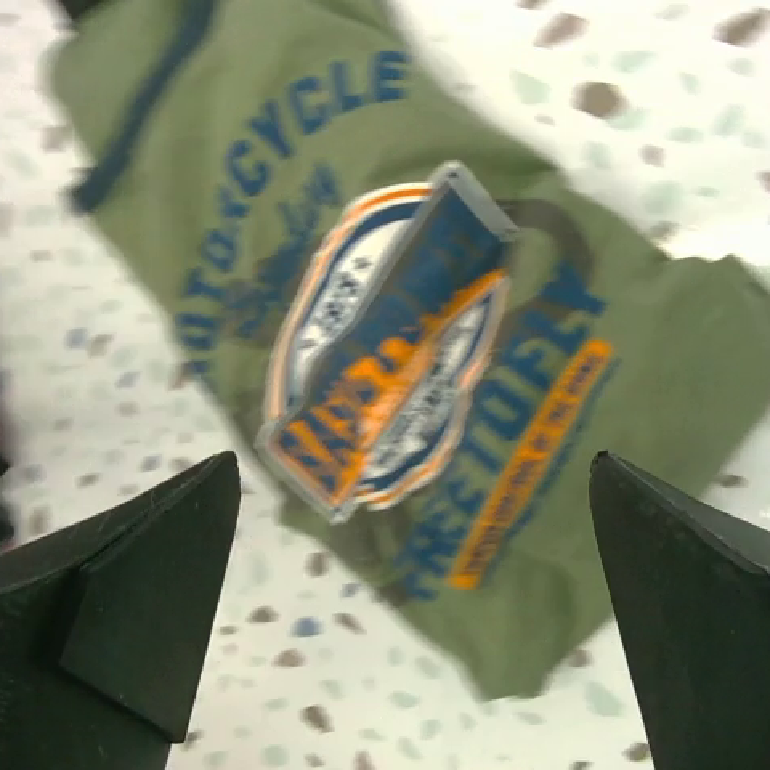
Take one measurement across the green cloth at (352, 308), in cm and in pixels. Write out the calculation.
True size ≈ 20.3 cm
Edge pixels: (243, 433), (504, 135)
Size in pixels = √((504 − 243)² + (433 − 135)²) = 396 px
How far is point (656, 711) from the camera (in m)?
0.109
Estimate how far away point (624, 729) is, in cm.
30.6
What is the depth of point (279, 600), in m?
0.383
